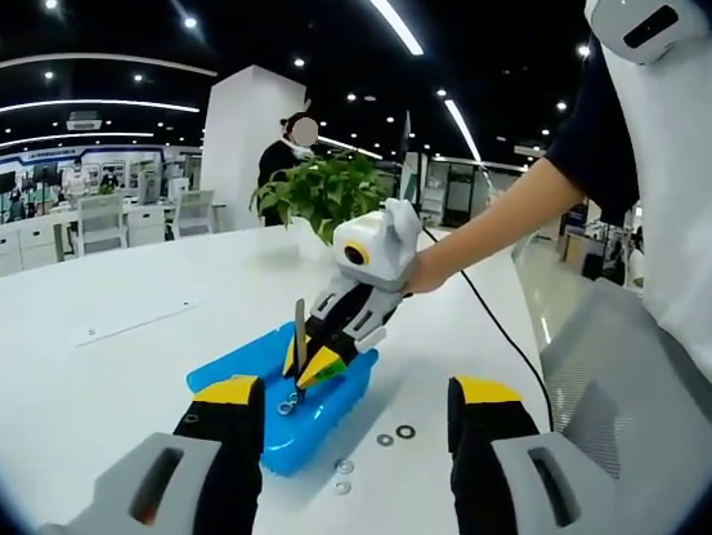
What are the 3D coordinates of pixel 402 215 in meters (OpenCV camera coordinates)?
(0.043, -0.047, 0.245)

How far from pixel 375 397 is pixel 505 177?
5.789 m

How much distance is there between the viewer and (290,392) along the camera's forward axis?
27.2cm

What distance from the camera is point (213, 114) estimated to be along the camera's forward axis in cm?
299.5

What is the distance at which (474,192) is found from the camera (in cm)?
500.3

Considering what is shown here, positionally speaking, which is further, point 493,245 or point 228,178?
point 228,178

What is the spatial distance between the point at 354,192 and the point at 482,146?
5.355m

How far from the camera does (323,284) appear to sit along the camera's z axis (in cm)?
61.8

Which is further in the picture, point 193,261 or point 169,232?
point 169,232

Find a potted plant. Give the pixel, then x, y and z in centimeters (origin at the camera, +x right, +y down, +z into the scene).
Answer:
(325,194), at (-8.3, -19.6, 70.5)

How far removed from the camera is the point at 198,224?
253.6cm

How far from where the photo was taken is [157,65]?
7.140 ft

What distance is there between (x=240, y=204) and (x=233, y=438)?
10.740 feet

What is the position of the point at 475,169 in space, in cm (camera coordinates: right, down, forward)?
(245.5, -197.7, 491.7)

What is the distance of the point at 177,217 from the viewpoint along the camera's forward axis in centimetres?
226.6

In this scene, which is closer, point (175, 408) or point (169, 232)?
point (175, 408)

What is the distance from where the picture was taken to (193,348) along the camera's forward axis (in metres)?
0.317

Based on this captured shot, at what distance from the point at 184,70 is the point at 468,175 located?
548.8cm
